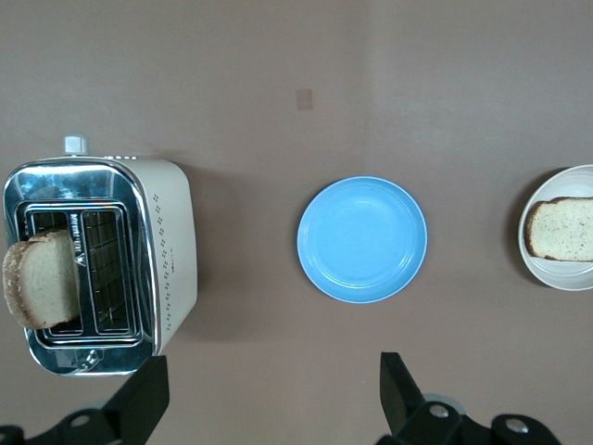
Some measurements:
Query: lateral/vertical alignment correction for the plate at pixel (361, 238)
Result: right: 107 millimeters, then up: 8 millimeters
Query: lateral/vertical alignment correction for the toaster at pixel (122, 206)
Result: left: 175 millimeters, then up: 65 millimeters
Query: so is the bread slice at pixel (40, 273) left of the tool tip or what
(yes/no)
Result: yes
Query: How far in the gripper's pointing direction does the toaster lie beyond the fingertips?
Result: 215 millimeters
Query: In the direction the fingers point, how far is the plate at pixel (361, 238) ahead of the jaws?
Result: 400 millimeters
